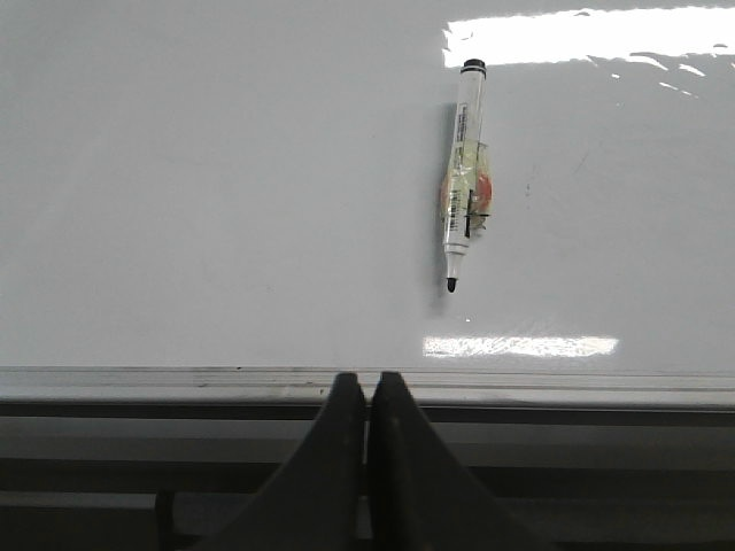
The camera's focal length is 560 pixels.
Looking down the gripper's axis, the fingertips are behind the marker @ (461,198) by 21.0 centimetres.
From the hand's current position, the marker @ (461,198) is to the right.
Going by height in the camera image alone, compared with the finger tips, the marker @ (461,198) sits higher.
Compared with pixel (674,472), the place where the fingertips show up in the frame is higher.
